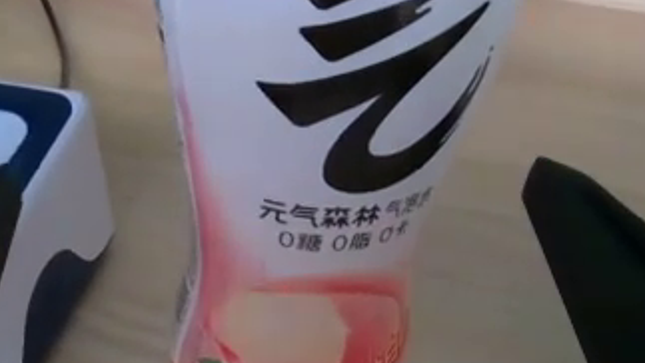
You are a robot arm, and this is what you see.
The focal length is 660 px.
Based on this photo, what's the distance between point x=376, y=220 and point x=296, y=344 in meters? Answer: 0.04 m
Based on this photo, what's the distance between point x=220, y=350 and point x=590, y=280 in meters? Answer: 0.10 m
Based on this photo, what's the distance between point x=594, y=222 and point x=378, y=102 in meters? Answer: 0.04 m
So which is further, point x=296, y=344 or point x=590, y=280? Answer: point x=296, y=344
